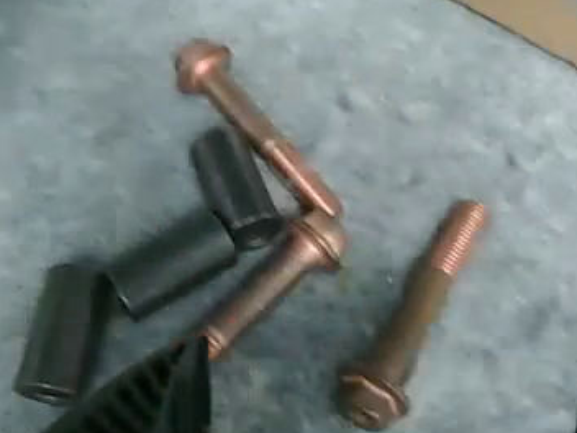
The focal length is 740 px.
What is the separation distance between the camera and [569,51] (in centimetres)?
24.6

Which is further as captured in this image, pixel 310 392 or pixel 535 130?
pixel 535 130

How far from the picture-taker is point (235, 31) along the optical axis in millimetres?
257

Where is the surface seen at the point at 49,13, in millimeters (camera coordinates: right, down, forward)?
(-85, -72, 260)

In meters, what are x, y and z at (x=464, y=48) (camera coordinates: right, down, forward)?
(0.060, -0.057, 0.254)

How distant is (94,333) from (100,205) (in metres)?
0.045

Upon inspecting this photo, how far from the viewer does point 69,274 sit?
0.196 metres

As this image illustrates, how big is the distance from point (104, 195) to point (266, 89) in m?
0.064

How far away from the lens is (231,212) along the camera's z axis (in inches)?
8.06

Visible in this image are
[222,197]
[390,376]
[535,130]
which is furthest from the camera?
[535,130]

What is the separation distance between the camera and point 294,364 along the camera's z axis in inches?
7.78

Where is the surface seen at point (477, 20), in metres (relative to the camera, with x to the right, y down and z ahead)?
(0.066, -0.068, 0.260)

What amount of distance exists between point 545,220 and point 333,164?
6.5 cm

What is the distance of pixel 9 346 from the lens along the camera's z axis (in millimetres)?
200

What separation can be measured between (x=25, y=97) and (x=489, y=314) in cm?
16.1

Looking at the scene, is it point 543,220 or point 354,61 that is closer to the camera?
point 543,220

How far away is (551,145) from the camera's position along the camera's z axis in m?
0.234

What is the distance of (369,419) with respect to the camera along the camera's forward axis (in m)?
0.185

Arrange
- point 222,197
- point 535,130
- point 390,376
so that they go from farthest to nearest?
point 535,130 > point 222,197 > point 390,376

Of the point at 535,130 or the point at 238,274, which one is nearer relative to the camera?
the point at 238,274

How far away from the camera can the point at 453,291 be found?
20.9 centimetres

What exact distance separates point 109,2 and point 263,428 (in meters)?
0.161

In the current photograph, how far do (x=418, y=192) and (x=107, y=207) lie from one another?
9.4cm
